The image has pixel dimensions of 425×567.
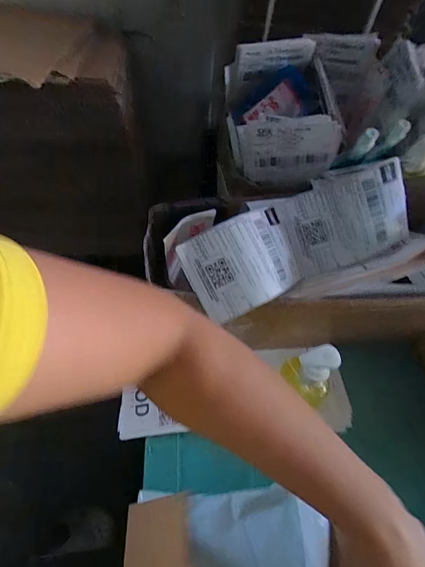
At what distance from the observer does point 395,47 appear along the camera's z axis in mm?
489

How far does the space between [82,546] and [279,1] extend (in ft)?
3.91

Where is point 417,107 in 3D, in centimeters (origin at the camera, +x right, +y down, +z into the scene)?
(26.1, -22.5, 45.2)

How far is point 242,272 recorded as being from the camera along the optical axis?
1.299 ft

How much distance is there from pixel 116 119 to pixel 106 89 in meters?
0.04

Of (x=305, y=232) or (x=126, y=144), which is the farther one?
(x=126, y=144)

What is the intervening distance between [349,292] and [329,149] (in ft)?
0.58

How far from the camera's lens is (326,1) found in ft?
1.73

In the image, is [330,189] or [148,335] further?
[330,189]

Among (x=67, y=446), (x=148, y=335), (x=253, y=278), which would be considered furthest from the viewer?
(x=67, y=446)

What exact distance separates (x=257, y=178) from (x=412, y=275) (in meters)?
0.23

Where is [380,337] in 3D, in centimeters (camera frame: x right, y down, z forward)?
(23.6, 7.6, 49.8)

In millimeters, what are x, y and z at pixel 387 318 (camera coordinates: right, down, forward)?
(222, 45, 450)

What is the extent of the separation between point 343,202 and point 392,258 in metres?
0.09

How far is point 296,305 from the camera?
40.7cm

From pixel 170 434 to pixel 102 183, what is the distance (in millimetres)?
433

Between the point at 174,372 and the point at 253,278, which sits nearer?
the point at 174,372

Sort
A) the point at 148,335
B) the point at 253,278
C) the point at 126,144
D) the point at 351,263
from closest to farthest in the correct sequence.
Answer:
the point at 148,335 < the point at 253,278 < the point at 351,263 < the point at 126,144

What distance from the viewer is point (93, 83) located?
0.48m

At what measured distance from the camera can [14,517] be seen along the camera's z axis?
0.48m

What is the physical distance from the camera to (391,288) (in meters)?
0.40

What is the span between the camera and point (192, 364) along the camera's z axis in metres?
0.23

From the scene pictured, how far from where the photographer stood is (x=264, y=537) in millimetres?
333
